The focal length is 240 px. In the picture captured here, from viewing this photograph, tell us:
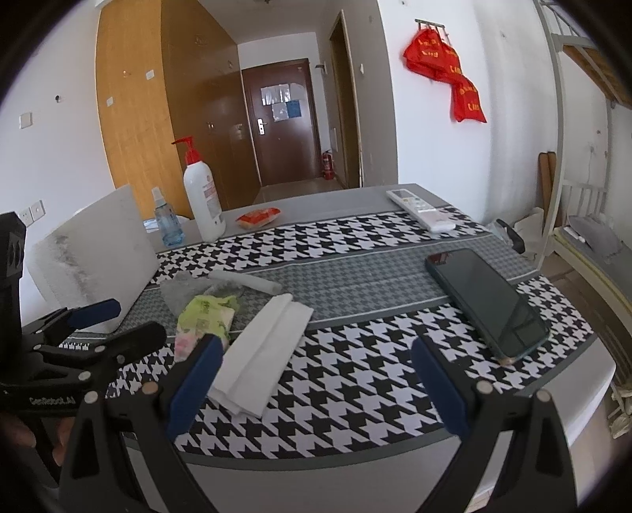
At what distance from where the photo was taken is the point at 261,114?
3.100 meters

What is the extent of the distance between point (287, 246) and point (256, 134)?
3669mm

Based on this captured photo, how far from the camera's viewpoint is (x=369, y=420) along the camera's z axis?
140 mm

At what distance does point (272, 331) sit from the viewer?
0.679 ft

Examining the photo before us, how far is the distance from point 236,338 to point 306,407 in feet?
0.327

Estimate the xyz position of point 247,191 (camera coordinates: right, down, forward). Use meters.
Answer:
(-0.870, -0.982, 2.881)

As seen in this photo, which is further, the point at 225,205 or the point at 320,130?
the point at 320,130

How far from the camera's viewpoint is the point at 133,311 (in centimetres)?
27.1

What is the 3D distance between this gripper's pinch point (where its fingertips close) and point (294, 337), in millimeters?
83

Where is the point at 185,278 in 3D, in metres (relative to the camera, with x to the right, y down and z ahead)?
(-0.179, 0.014, 0.297)

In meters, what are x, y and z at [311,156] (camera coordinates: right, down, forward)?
(-0.072, -1.780, 3.543)

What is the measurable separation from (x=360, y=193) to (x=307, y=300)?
1.176 feet

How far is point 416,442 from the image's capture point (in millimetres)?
118

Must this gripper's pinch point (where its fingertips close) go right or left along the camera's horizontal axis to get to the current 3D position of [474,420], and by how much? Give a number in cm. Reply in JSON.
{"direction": "right", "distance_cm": 4.8}

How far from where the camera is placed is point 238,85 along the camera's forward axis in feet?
8.482

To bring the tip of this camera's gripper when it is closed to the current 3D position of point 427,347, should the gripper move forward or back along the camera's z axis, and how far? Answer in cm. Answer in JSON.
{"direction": "back", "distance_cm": 3.7}

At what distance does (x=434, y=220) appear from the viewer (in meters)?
0.334

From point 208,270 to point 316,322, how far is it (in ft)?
0.657

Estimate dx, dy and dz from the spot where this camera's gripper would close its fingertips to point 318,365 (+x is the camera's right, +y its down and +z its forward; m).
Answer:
(0.001, 0.042, 0.056)

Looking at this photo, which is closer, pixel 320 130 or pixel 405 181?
pixel 405 181

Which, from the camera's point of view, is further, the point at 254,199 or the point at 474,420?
the point at 254,199

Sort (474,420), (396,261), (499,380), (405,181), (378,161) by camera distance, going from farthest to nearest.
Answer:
(378,161) → (405,181) → (396,261) → (499,380) → (474,420)

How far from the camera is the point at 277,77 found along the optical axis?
2.780 meters

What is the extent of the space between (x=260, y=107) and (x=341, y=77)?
1552mm

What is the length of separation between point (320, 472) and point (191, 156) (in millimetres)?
452

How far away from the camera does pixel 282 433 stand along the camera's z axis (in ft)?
0.454

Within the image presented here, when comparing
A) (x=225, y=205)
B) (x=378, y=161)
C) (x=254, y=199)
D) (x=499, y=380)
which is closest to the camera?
(x=499, y=380)
